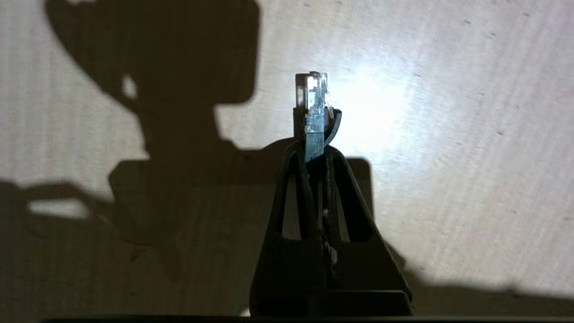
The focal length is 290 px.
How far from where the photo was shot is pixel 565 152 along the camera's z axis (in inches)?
5.06

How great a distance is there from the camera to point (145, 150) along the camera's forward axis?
12.3 centimetres

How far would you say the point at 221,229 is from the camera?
0.14 meters

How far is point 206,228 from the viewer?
0.14 metres

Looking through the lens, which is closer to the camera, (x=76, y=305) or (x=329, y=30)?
(x=329, y=30)

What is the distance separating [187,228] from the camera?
0.14m

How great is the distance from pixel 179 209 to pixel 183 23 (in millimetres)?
77

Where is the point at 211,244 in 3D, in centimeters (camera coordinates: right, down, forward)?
(-3.6, 3.7, 13.8)

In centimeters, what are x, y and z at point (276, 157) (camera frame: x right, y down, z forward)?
(-0.5, -0.4, 12.6)

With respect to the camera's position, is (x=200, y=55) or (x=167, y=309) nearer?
(x=200, y=55)

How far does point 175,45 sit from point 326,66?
5.9cm

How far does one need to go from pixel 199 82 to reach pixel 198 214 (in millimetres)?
58

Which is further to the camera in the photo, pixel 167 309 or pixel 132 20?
pixel 167 309

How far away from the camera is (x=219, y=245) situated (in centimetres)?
13.8

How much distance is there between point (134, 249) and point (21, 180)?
5.7 cm

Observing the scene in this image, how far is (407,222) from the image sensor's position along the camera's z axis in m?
0.14

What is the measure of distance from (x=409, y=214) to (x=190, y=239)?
0.10 meters

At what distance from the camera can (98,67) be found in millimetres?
114

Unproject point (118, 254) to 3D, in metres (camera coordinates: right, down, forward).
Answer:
(-0.080, 0.042, 0.138)

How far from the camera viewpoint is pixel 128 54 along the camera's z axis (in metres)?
0.11
